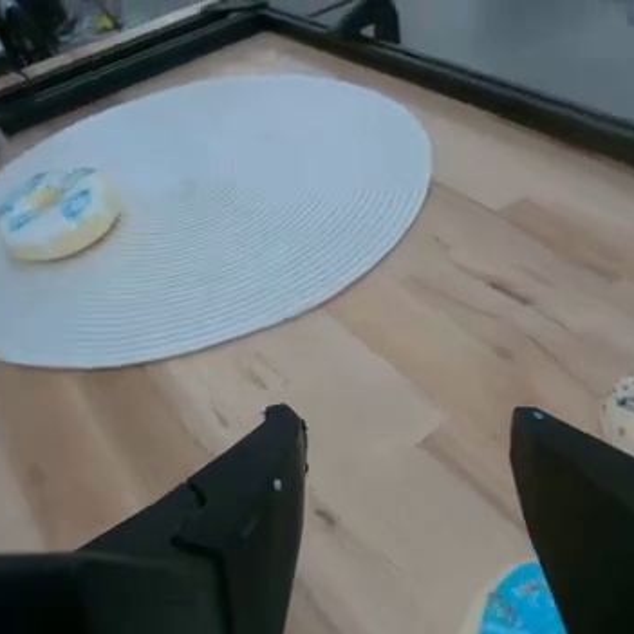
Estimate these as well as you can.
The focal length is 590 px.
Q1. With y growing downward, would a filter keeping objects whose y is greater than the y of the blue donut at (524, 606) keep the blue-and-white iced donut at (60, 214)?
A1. No.

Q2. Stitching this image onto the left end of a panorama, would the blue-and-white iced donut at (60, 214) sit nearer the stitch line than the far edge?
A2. No.

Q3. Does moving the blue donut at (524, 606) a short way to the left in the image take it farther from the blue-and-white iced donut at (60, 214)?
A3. No.

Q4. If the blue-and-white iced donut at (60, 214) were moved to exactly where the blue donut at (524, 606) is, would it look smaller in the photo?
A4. No.

